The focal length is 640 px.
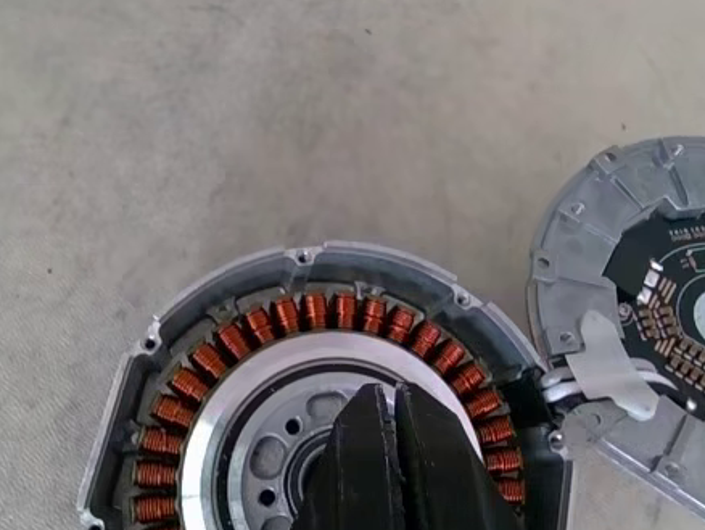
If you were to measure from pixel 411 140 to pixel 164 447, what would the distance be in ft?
0.335

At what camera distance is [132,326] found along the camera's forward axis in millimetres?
138

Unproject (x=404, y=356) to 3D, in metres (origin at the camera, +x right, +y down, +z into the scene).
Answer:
(0.010, 0.018, 0.124)

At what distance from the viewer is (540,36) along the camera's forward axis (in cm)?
19.6

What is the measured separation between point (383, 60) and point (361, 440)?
12.8 cm

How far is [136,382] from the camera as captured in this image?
0.112m

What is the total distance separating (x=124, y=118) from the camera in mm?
155

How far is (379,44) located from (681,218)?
0.090 m

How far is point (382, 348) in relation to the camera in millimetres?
124

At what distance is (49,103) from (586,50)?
0.499 ft

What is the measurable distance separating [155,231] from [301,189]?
0.122ft

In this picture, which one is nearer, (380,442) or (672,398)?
(380,442)

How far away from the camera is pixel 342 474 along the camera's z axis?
7.1cm

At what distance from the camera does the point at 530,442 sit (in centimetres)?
12.7

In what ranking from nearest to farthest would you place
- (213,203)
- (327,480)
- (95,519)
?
(327,480) → (95,519) → (213,203)

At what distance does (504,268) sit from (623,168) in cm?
3.6

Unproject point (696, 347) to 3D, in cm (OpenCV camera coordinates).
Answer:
(7.1, 1.7, 13.5)

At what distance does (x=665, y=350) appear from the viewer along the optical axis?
5.26 inches

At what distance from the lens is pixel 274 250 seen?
12.2 centimetres

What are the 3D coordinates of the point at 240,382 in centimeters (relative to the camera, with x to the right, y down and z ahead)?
(-2.0, 2.1, 11.5)

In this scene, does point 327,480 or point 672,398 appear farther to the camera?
point 672,398

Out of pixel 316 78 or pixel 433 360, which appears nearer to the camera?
pixel 433 360

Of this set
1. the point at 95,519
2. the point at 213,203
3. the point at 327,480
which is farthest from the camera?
the point at 213,203
